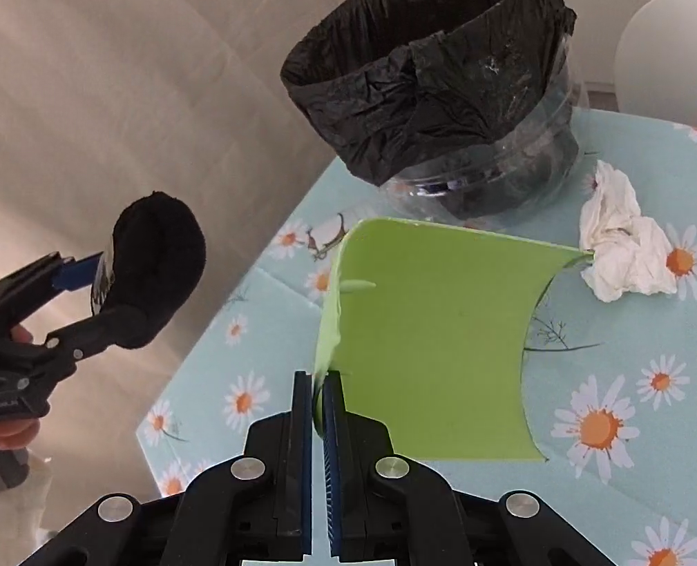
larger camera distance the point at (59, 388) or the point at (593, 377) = point at (59, 388)
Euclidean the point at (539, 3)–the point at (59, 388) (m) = 0.818
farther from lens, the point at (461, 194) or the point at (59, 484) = point at (59, 484)
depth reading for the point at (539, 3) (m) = 0.205
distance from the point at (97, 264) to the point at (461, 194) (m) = 0.262
